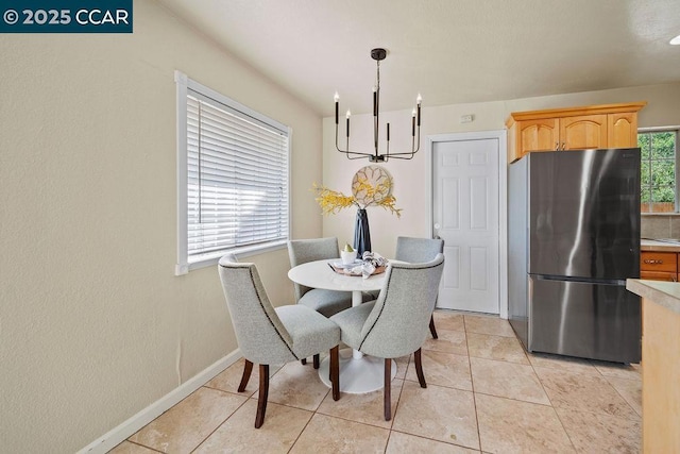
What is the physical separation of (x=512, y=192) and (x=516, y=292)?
1003 millimetres

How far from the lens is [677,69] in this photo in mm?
2527

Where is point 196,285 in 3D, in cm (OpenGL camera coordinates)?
(-101, -41, -206)

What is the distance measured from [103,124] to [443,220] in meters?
3.24

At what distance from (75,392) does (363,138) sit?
11.3 feet

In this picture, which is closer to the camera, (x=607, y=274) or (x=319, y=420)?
(x=319, y=420)

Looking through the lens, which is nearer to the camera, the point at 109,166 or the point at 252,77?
the point at 109,166

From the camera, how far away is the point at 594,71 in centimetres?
256

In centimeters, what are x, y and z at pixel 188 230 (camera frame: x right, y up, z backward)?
(-104, -2, -202)

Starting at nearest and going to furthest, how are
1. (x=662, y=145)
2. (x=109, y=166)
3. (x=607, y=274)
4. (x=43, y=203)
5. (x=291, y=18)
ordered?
1. (x=43, y=203)
2. (x=109, y=166)
3. (x=291, y=18)
4. (x=607, y=274)
5. (x=662, y=145)

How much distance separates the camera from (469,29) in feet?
6.47

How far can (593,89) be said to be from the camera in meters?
2.94

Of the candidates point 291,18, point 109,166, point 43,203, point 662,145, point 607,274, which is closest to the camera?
point 43,203

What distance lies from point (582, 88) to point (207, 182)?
3.63 metres

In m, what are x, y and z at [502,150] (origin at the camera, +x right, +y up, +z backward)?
(1.81, 0.86, -3.28)

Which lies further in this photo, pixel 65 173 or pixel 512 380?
pixel 512 380

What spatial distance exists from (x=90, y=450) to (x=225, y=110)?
7.21 feet

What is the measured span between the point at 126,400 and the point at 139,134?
4.84 feet

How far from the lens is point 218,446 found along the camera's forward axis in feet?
5.00

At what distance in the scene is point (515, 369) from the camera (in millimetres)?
2262

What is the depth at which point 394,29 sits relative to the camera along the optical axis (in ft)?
6.47

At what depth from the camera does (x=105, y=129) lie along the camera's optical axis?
4.95ft

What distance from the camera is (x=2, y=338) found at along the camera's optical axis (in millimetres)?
1165
